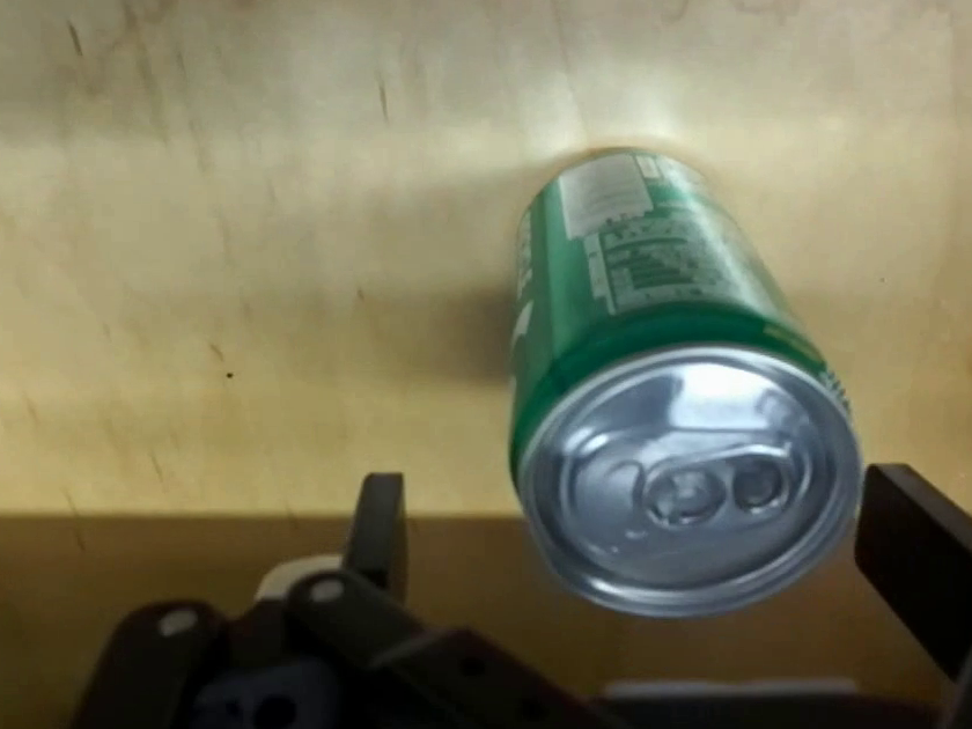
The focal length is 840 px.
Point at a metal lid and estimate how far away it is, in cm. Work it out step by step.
Location: (690, 470)
Edge pixels: (533, 533), (851, 427)
Apparent span = √((851 - 533)² + (533 - 427)²) = 335 px
True span ≈ 5.2 cm
Distance from the camera = focal length · true span / apparent span = 840 · 5.2 / 335 = 13.0 cm
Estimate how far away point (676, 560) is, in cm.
14.3
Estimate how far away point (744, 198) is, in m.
0.213
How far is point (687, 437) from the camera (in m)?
0.131
